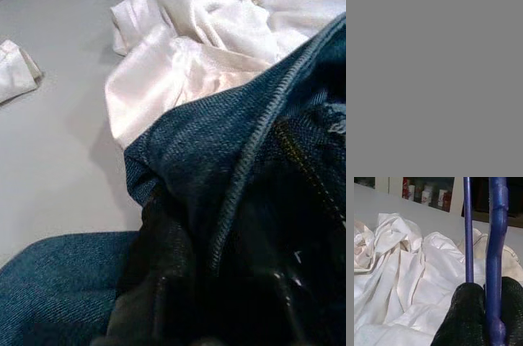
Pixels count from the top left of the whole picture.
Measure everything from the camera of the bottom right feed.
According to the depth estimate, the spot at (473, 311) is 2.7 inches from the camera.
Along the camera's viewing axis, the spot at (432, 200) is 50.3 inches out.
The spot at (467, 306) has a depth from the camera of 2.8 inches.
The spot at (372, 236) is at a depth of 17.0 inches.
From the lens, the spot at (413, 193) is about 49.9 inches away.
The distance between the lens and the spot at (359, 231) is 17.1 inches.
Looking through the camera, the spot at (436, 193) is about 49.3 inches away.
